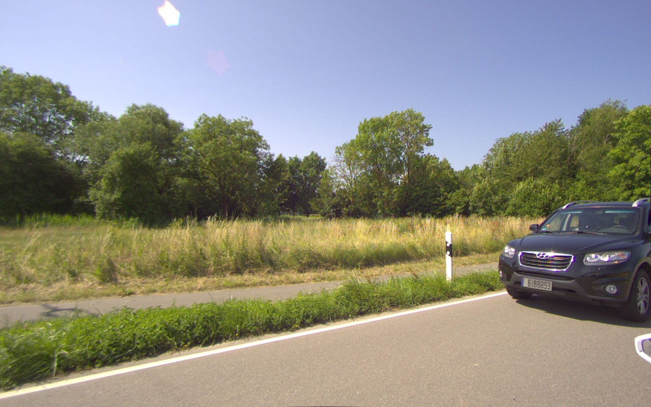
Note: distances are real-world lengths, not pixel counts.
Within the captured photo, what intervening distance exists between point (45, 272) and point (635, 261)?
1175cm

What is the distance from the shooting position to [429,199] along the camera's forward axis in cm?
4610

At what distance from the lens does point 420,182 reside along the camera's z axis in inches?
1794

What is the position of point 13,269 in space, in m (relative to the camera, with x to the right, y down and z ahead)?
(-8.09, 1.56, 8.57)

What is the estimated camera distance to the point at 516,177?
149 ft

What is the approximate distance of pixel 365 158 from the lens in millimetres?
49669

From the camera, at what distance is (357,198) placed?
4946cm

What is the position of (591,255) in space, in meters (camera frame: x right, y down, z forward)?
(3.85, 0.69, 4.88)

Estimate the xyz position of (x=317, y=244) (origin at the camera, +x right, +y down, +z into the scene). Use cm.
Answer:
(-32, 114, 1035)

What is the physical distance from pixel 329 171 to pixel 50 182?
3029 cm

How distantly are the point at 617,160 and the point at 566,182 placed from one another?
532cm

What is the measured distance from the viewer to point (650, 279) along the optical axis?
510 cm

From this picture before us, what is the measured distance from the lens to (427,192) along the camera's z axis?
45.5 metres

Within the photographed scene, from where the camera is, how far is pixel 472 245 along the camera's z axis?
13.5 metres

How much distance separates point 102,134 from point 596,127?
5624 centimetres

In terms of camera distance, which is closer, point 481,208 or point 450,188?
point 481,208

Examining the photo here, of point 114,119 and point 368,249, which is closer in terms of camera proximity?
point 368,249

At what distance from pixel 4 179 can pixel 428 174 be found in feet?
147

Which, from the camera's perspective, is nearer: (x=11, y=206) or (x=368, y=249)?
(x=368, y=249)

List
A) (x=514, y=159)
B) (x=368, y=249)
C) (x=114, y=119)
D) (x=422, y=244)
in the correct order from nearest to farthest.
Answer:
1. (x=368, y=249)
2. (x=422, y=244)
3. (x=114, y=119)
4. (x=514, y=159)

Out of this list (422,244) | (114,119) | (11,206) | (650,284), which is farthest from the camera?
(114,119)

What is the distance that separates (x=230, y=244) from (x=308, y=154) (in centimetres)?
7033

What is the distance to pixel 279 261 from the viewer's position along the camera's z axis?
9.75m
